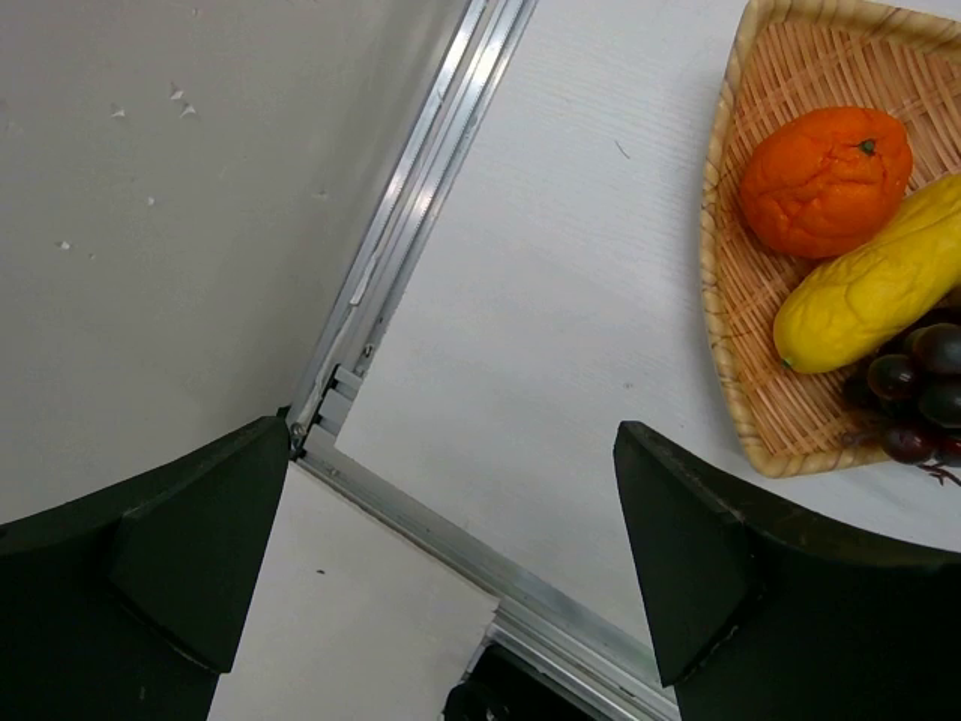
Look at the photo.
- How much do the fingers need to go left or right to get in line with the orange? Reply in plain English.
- 15.5 centimeters to the right, roughly.
